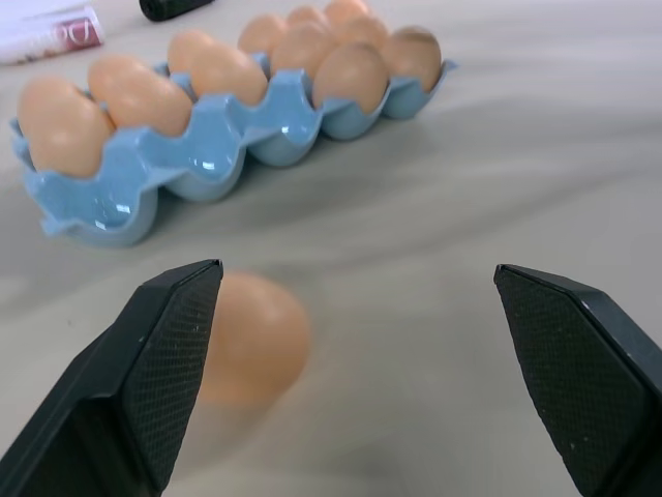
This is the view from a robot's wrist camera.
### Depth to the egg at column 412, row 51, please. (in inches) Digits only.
9.6

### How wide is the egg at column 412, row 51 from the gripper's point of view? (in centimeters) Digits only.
3.7

